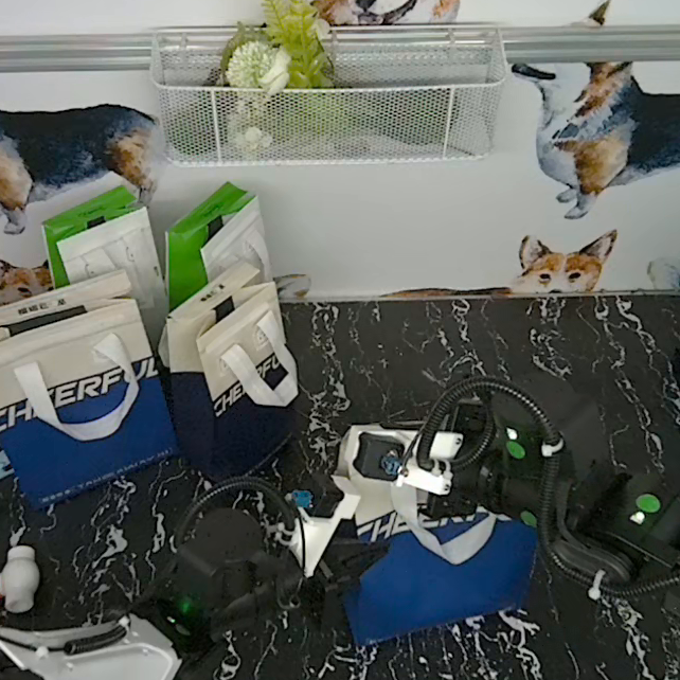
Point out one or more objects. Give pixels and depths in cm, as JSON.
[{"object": "green white takeout bag", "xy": [107, 238], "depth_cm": 96.6}, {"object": "blue white bag", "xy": [68, 382], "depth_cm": 90.4}, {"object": "dark blue white bag", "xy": [233, 392], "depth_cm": 90.1}, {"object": "artificial fern with flower", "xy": [258, 70], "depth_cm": 84.4}]
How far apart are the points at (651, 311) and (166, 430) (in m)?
0.77
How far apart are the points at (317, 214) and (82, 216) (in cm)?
36.1
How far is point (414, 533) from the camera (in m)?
0.80
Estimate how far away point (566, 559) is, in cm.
55.4
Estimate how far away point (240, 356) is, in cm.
85.5
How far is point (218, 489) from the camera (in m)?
0.65
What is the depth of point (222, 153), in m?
0.92
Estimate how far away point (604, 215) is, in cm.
117.0
